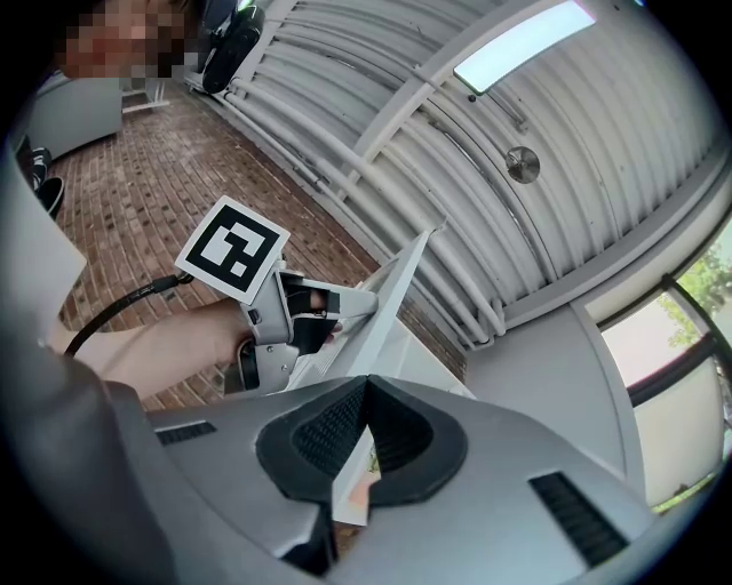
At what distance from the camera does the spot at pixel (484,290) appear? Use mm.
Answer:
1463 millimeters
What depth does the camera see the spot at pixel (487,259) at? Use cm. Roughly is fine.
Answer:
129 centimeters
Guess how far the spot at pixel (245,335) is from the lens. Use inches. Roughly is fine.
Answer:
5 inches
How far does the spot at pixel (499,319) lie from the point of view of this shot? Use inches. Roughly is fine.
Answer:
45 inches
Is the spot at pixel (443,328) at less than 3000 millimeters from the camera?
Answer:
yes
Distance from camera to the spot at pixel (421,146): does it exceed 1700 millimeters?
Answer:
no
